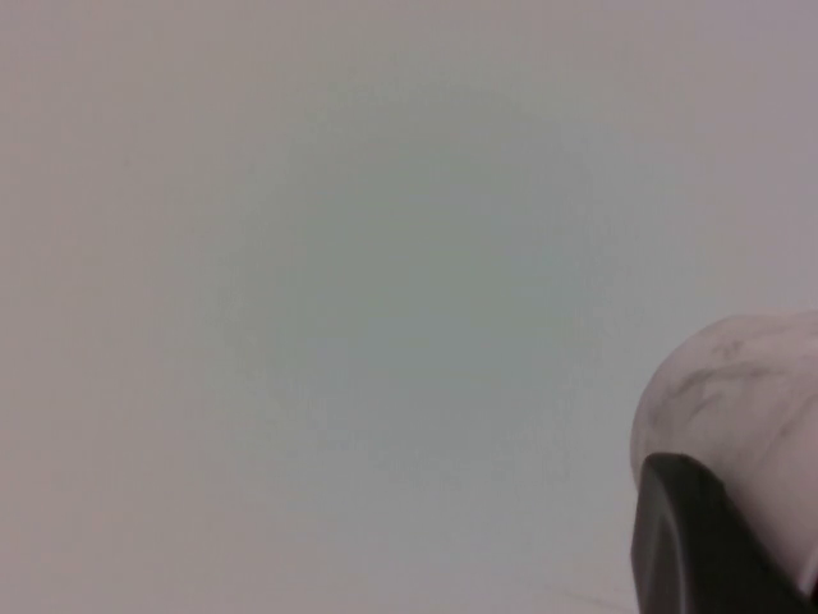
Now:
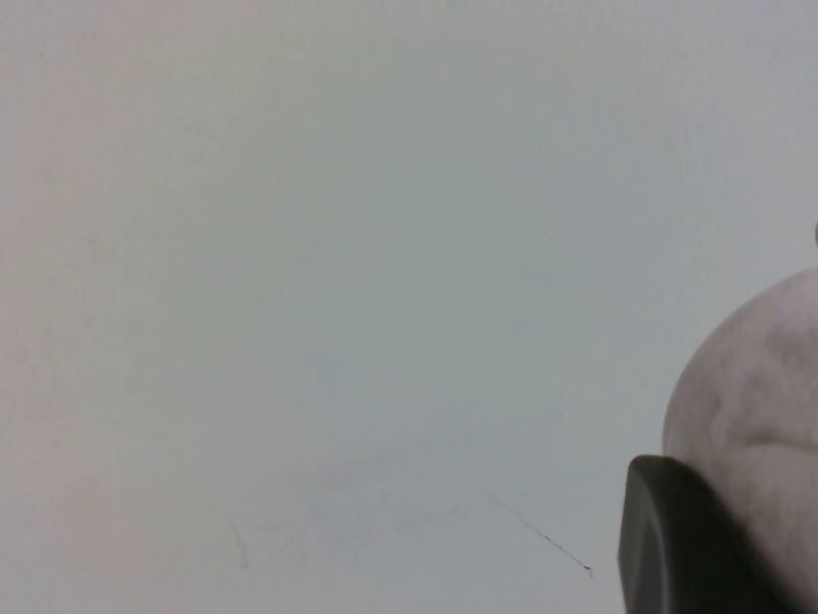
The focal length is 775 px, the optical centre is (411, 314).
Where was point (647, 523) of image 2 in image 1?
on the gripper
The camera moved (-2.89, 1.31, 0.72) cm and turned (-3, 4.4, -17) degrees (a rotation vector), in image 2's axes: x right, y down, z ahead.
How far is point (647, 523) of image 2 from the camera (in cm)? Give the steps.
In image 1: it moves with the camera, so can't triangulate
Depth by eye: about 10.3 cm
